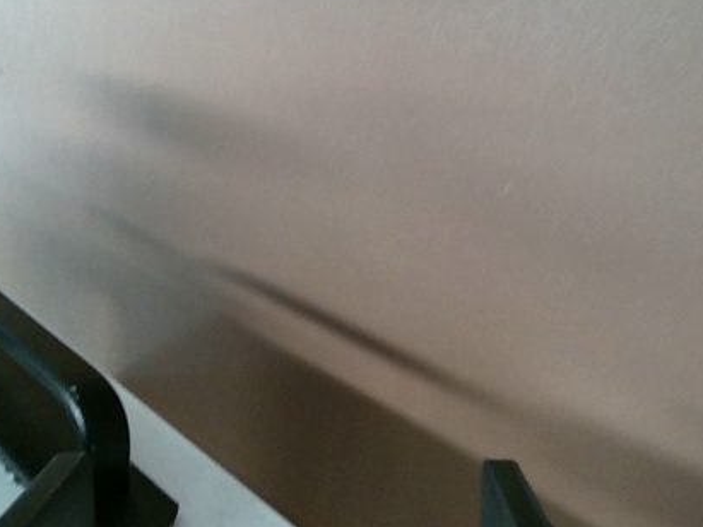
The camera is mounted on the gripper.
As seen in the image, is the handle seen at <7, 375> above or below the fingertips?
above
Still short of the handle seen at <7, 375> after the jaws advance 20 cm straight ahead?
no
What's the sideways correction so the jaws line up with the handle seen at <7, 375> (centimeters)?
left: 12.1 cm
